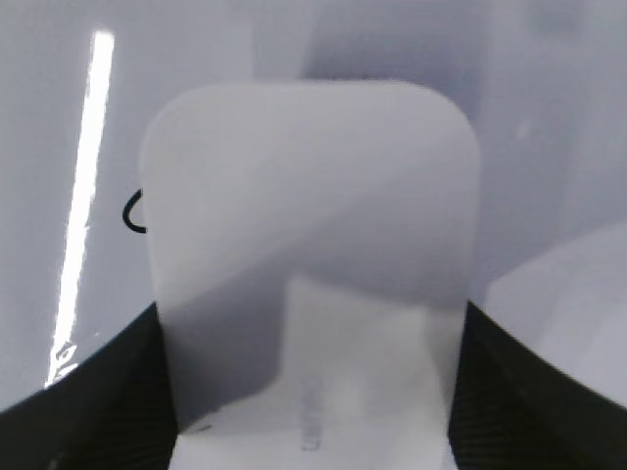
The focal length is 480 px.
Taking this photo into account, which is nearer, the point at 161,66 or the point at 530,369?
the point at 530,369

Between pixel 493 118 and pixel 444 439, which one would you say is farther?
pixel 493 118

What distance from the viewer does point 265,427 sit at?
0.103 metres

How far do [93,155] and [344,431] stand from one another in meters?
0.113

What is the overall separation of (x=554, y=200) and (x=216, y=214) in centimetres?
9.5

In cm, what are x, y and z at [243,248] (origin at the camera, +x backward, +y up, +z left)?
(-9.3, -0.6, 1.4)

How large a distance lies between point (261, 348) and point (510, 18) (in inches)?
3.95

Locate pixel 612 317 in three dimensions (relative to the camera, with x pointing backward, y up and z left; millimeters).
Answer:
(-140, -29, -86)

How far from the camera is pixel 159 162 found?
90 millimetres

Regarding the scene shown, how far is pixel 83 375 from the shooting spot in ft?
0.266

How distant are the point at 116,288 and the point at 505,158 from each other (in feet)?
0.438

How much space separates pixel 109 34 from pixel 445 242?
114 millimetres

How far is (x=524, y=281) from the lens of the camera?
142mm

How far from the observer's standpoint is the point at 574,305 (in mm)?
141

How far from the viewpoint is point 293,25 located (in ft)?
0.431

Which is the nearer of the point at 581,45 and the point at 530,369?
the point at 530,369

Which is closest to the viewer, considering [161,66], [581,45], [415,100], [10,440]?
[10,440]

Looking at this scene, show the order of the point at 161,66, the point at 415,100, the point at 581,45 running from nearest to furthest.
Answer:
the point at 415,100 → the point at 581,45 → the point at 161,66

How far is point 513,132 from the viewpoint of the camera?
130mm

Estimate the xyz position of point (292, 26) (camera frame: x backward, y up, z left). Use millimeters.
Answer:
(-132, 52, 6)

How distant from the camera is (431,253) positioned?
9.4cm

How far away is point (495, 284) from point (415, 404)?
0.057 metres

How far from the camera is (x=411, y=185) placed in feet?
0.296
